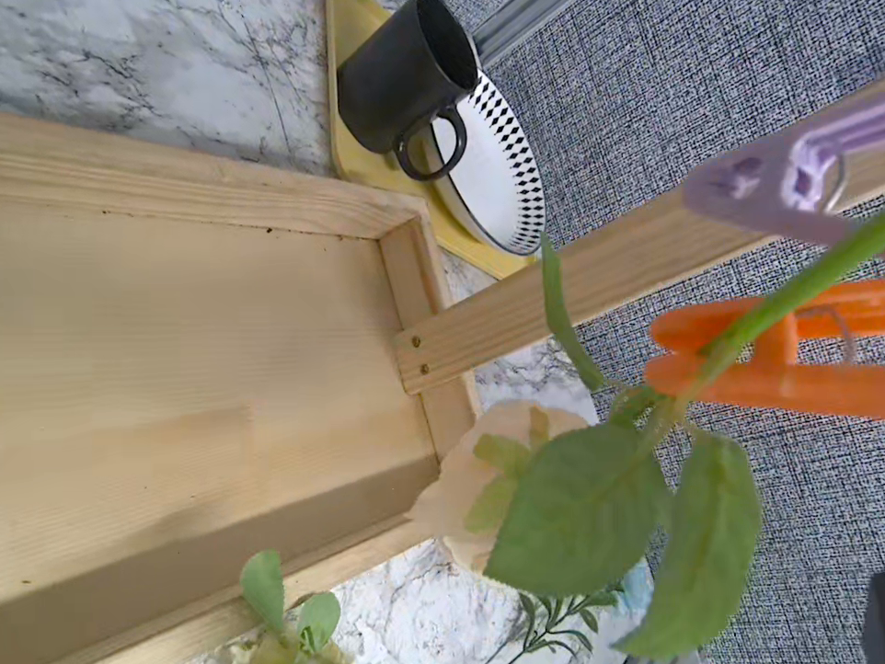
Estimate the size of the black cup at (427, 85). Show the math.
Actual size ≈ 11.9 cm
Endpoints: (364, 146), (472, 43)
Size in pixels = √((472 − 364)² + (146 − 43)²) = 149 px
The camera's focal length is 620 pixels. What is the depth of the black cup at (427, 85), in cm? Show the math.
Distance from the camera = focal length × actual size / size in pixels = 620 × 11.9 / 149 = 49.5 cm
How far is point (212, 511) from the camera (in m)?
0.346
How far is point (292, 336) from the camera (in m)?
0.419
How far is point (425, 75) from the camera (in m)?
0.471
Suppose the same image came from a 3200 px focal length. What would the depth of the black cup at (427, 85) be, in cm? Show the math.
Distance from the camera = focal length × actual size / size in pixels = 3200 × 11.9 / 149 = 255.6 cm
